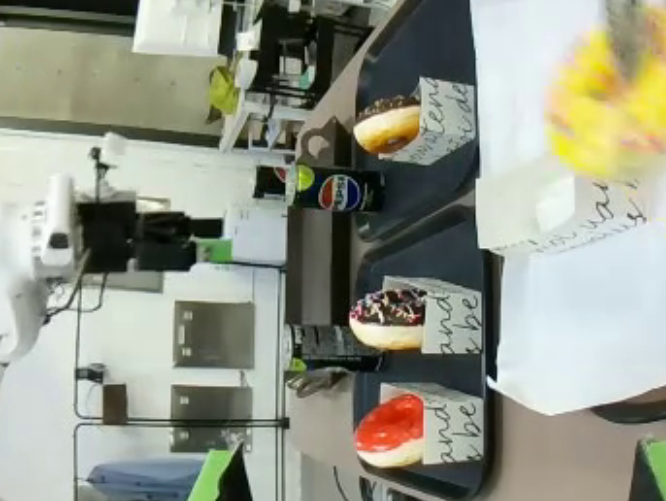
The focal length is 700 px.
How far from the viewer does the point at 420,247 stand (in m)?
0.710

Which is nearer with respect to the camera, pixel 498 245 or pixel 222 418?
pixel 498 245

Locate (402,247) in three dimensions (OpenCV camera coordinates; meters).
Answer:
(0.074, -0.003, 0.747)

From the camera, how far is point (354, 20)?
3.468m

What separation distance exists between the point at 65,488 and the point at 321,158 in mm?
3763

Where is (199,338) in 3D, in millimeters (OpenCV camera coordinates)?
(-864, 559, 4436)

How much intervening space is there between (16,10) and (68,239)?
14.338 ft

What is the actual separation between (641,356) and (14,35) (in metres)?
4.801

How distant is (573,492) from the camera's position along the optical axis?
1.466 feet

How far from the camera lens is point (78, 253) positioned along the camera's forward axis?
0.713 meters

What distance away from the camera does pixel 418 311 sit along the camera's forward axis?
594 millimetres

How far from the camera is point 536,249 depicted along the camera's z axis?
17.99 inches

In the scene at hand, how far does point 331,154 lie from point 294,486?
3897 millimetres

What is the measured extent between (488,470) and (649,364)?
239mm

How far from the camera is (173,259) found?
2.466 feet

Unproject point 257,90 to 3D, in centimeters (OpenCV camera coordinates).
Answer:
(-40.0, -82.1, 355.4)

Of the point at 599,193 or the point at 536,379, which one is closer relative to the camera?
the point at 599,193

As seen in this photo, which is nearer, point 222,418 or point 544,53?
point 544,53

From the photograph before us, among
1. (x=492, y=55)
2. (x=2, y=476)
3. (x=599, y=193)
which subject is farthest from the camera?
(x=2, y=476)

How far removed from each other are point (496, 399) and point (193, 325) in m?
4.028

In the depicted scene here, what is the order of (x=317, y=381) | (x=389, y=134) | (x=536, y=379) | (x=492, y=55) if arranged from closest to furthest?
(x=536, y=379) < (x=492, y=55) < (x=389, y=134) < (x=317, y=381)

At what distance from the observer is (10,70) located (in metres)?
4.267

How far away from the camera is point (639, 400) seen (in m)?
0.381
